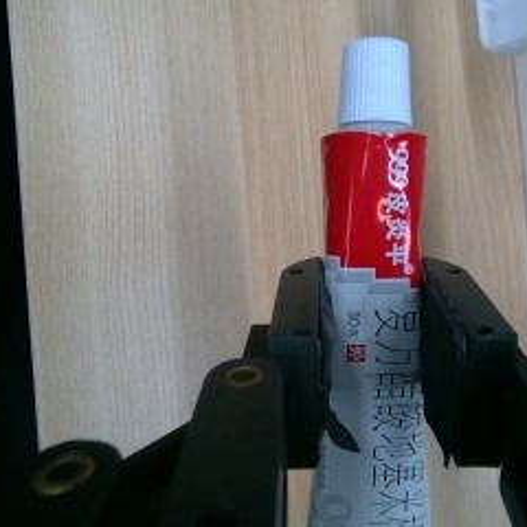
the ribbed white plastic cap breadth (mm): 14
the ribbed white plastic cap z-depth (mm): 94
